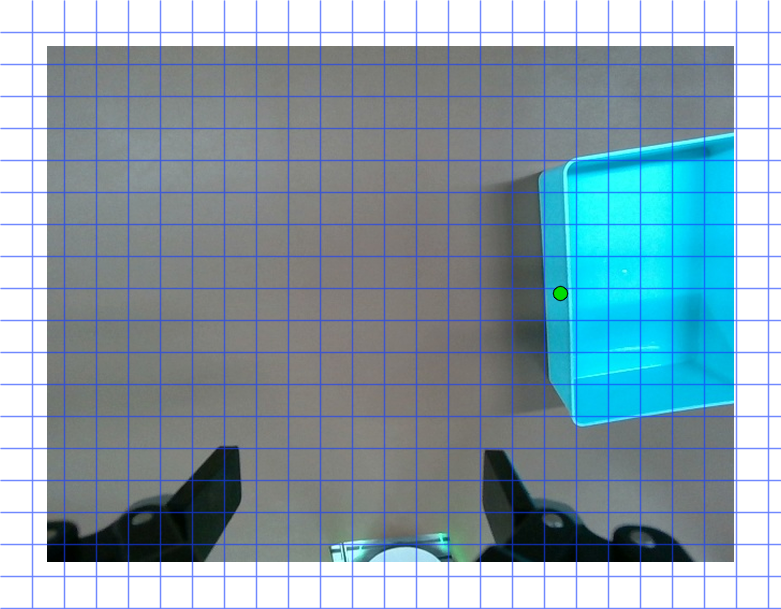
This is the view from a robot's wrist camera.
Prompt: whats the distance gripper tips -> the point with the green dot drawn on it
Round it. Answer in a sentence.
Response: The gap is 42 cm.

